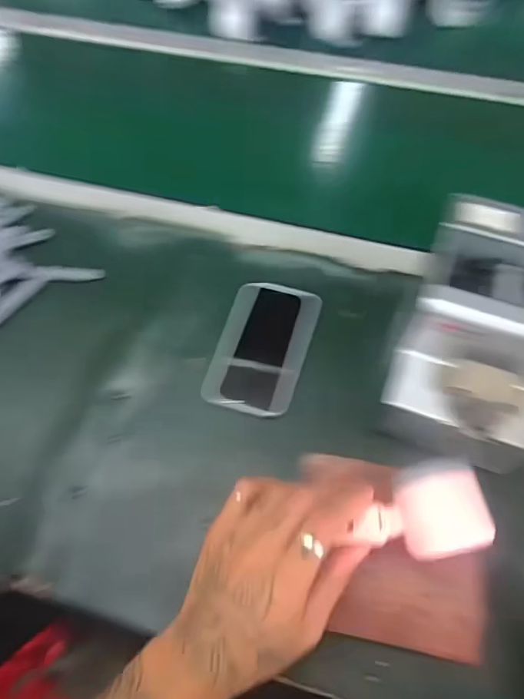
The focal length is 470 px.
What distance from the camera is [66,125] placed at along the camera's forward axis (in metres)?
0.626

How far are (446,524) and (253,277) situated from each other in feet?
1.045

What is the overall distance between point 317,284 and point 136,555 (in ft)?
1.057

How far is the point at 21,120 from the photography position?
0.632 metres

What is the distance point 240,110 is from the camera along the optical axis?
0.639 m

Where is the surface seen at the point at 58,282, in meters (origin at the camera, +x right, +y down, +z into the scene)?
(-0.232, -0.077, 0.540)

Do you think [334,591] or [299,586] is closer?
[299,586]

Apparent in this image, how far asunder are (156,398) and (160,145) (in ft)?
1.158

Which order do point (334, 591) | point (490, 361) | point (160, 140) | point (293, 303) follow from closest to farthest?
point (334, 591) < point (490, 361) < point (293, 303) < point (160, 140)

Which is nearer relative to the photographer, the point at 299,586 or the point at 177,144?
the point at 299,586

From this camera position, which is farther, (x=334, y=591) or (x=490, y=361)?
(x=490, y=361)

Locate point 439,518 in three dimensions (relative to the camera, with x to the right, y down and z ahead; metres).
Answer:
(0.118, 0.113, 0.316)

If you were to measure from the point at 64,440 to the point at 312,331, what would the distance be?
0.898 feet

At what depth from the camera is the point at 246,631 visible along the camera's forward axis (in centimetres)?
28.3

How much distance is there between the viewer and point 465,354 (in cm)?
40.1

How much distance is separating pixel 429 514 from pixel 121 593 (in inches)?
10.70

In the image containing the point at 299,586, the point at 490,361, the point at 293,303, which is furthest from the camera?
the point at 293,303

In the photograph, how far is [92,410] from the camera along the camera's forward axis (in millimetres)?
484

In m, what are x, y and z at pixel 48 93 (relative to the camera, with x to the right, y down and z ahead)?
(-0.274, -0.328, 0.608)

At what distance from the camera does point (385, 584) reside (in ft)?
1.206

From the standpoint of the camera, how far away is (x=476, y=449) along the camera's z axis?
442 mm

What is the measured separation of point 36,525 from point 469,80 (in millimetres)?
813

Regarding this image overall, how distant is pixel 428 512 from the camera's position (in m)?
0.319
